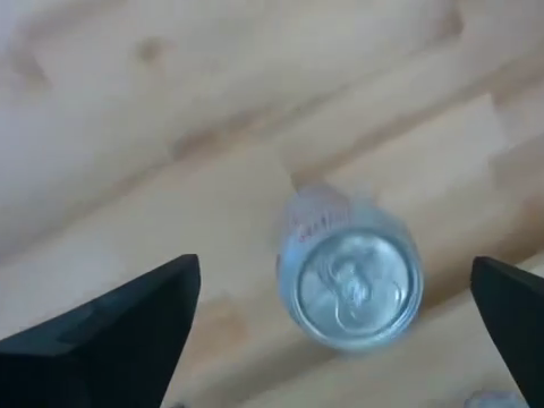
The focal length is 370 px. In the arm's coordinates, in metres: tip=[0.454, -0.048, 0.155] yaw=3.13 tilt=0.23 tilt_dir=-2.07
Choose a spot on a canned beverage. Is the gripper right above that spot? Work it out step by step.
Canned beverage: pixel (349, 262)
Going straight down, the gripper lands at: (318, 240)
Error right in the picture: about 0.012 m
Error up in the picture: about -0.009 m
Picture right, in the arm's axes = (cos(yaw), sin(yaw)) = (cos(3.13), sin(3.13)) = (-1.000, 0.012)
Picture up, in the arm's axes = (-sin(yaw), cos(yaw)) = (-0.012, -1.000)
Move = error right * picture right + error up * picture up = 0.012 * (-1.000, 0.012) + (-0.009) * (-0.012, -1.000) = (-0.012, 0.009) m
New position = tip + move = (0.454, -0.048) + (-0.012, 0.009) = (0.442, -0.039) m
Distance to move = sqrt((-0.012)^2 + 0.009^2) = 0.015 m
Lined up (within 0.02 m)? 0.015 < 0.02, so yes
